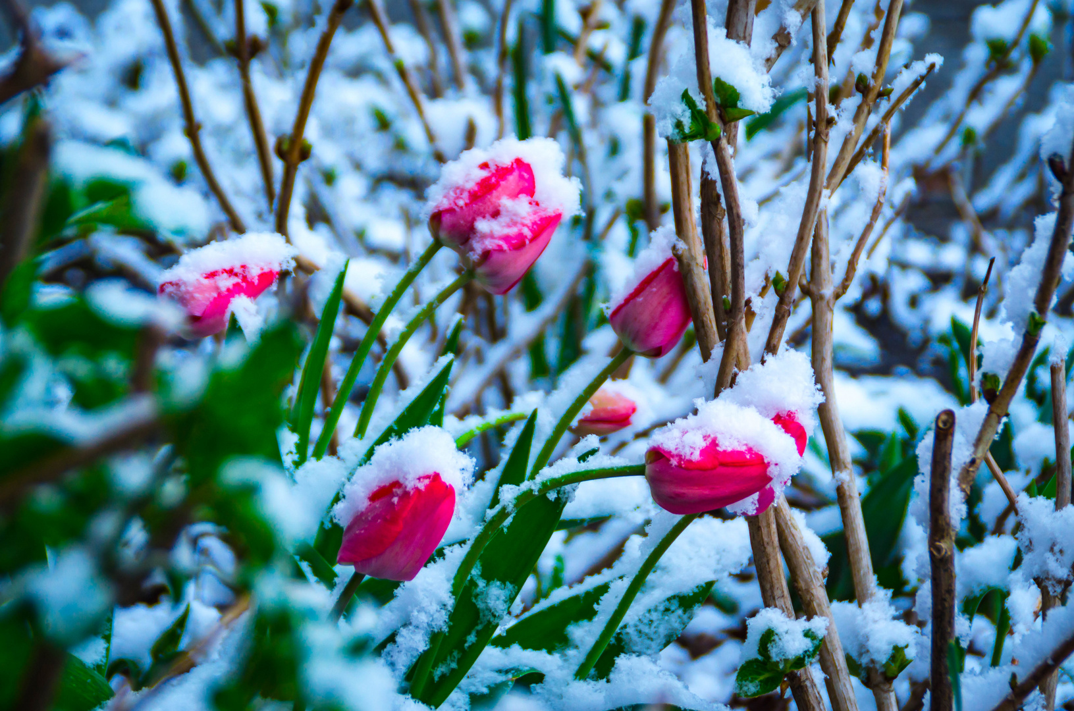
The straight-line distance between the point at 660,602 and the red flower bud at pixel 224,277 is 22.6 cm.
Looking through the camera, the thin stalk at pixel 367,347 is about 39.3 cm away.
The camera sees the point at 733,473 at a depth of 29.5 cm.
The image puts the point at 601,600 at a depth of 39.7 cm.
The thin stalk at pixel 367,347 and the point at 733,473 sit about 17.1 cm from each other.
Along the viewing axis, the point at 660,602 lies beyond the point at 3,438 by 21.2 cm.
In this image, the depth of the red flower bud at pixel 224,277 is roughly 36.9 cm.
